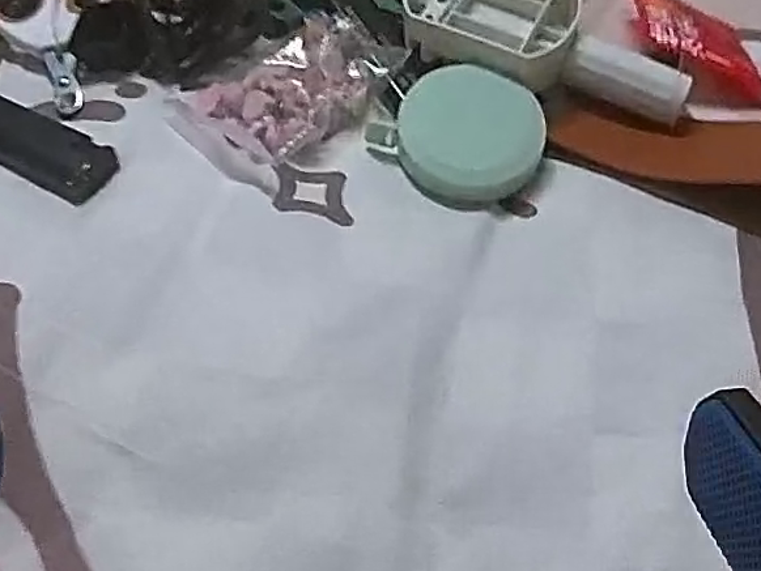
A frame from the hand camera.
Q1. If the gripper fingers can only open to 1.1 in, is the round mint-green compact narrow enough to fit between them?
1. No
2. Yes
A1. 1

Q2. How do I get the round mint-green compact located at (468, 122) to the location of the brown strap located at (751, 175)? Answer in camera directions: left/right, up/down, forward/back.
1. left 3.5 in, then down 0.7 in, then back 1.0 in
2. right 3.5 in, then down 0.7 in, then back 1.0 in
A2. 2

